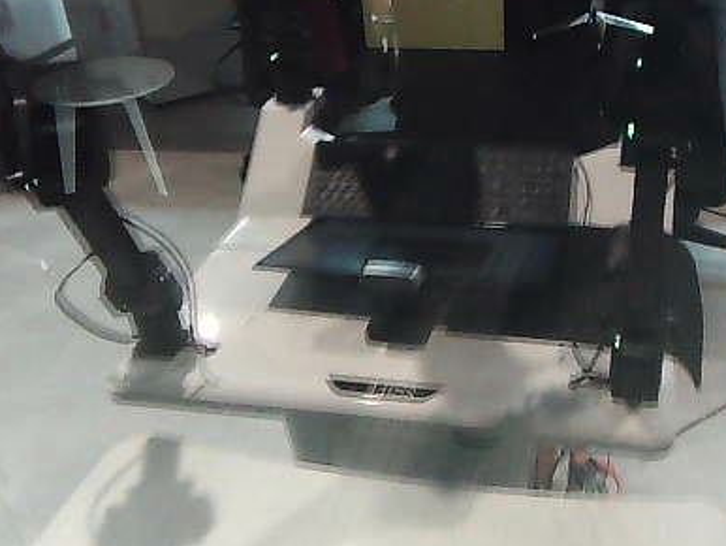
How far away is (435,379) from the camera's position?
3.511ft

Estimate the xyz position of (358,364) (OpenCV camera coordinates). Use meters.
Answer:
(-0.006, 0.118, 1.113)

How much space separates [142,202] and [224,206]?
0.34 m

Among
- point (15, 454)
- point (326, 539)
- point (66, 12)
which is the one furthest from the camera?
point (66, 12)

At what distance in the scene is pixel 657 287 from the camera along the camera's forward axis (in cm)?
98.7

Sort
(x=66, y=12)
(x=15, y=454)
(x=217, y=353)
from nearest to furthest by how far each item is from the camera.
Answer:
1. (x=217, y=353)
2. (x=15, y=454)
3. (x=66, y=12)

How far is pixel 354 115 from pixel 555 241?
45.5cm

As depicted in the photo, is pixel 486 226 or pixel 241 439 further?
pixel 486 226

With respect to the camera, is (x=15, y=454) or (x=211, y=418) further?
(x=15, y=454)

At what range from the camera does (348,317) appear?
1.20 m

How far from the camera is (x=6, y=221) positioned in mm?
3329

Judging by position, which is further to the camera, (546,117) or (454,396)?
(546,117)

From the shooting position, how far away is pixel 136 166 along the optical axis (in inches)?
147.65

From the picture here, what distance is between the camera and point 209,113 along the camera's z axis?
4266 mm

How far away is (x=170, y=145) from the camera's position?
394.9 cm

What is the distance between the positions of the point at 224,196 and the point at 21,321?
0.98 m

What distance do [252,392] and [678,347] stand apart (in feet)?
1.83

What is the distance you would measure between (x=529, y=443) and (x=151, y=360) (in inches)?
20.15

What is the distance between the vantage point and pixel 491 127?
145.5 centimetres

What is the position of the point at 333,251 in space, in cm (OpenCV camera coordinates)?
(-4.5, -3.4, 133.2)

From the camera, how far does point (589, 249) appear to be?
1.26 metres

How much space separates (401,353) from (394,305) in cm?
6.6

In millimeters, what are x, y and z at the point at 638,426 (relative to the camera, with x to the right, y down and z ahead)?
(316, 177, 960)
